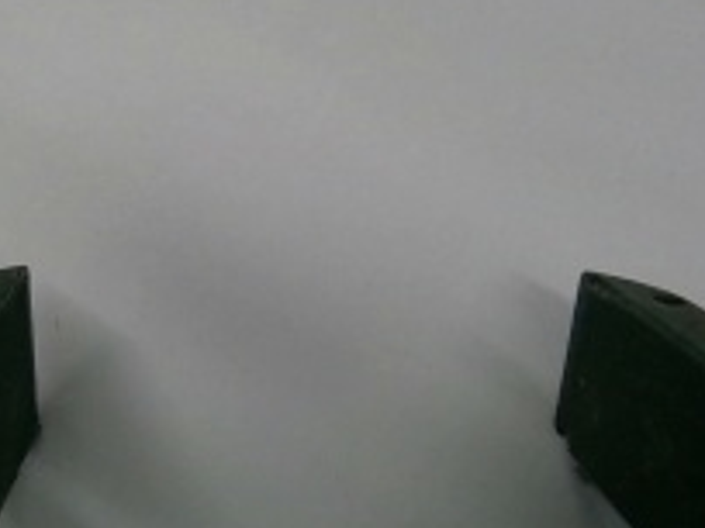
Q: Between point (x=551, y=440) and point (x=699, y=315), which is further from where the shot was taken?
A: Point (x=551, y=440) is more distant.
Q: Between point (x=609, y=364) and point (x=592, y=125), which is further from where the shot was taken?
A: Point (x=592, y=125) is more distant.
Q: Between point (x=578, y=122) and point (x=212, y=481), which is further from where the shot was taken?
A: Point (x=578, y=122) is more distant.
